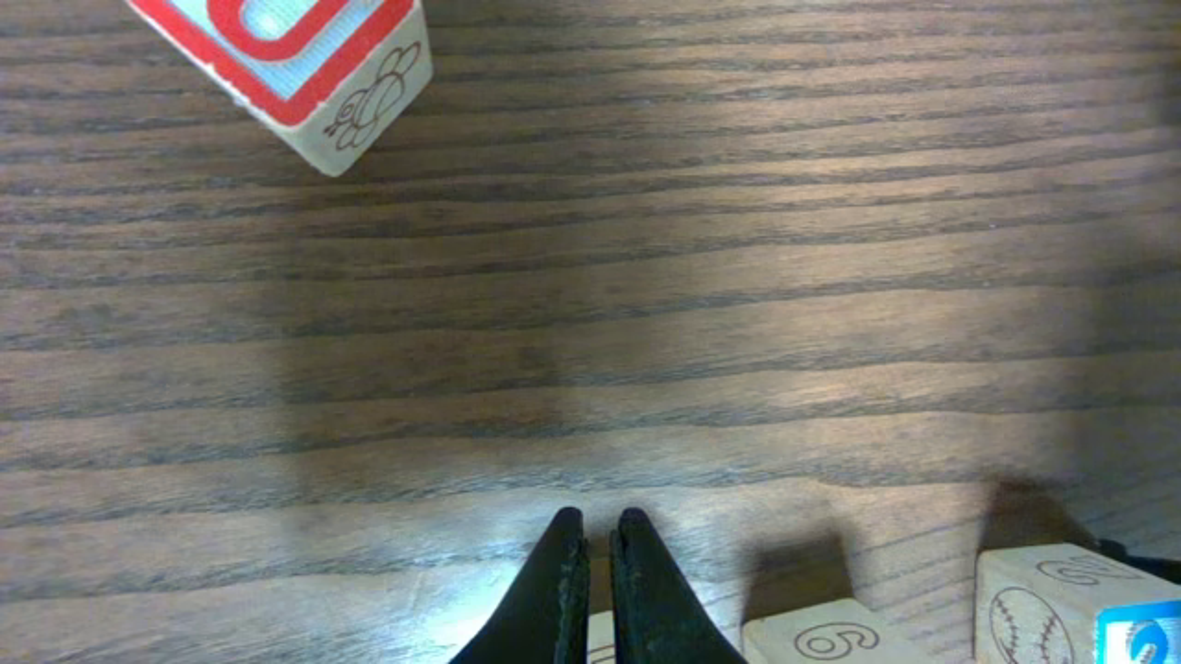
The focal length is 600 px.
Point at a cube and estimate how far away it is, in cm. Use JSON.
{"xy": [825, 633], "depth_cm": 12.6}
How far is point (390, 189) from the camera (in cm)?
11.7
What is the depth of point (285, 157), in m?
0.113
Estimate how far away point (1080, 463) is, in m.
0.153
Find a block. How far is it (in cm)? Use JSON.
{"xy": [318, 61], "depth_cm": 8.6}
